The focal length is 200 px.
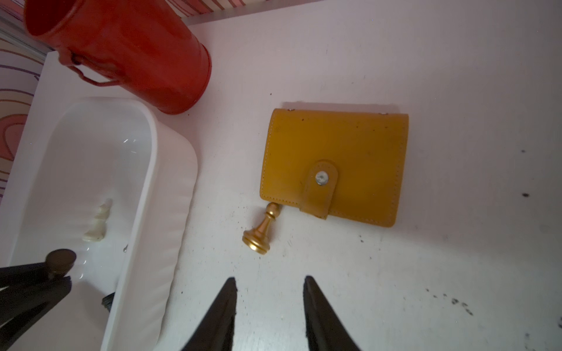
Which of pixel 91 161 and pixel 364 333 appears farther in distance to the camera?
pixel 91 161

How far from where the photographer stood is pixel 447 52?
0.508ft

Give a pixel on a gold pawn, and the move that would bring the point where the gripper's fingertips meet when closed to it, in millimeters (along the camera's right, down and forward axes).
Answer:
(262, 231), offset (-8, -6, 70)

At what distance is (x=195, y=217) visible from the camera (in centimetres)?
21.0

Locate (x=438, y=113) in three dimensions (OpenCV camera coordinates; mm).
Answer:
(128, -43, 150)

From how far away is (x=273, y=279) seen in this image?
17.1 cm

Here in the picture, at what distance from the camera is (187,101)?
0.228 meters

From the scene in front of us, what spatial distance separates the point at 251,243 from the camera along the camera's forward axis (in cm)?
15.7

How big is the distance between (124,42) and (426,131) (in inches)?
9.95

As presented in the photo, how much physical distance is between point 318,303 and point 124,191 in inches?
10.64

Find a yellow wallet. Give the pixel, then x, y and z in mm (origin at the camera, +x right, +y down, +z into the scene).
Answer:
(335, 167), at (49, -5, 150)

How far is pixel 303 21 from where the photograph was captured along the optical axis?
0.205 meters

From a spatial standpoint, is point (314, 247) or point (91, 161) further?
point (91, 161)

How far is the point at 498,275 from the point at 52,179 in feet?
1.330

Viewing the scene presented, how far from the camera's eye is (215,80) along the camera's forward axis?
0.763 feet

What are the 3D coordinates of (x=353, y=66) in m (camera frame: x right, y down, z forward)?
(0.075, -0.092, 0.179)

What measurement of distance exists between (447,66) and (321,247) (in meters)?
0.166

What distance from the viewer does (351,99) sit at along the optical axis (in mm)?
174
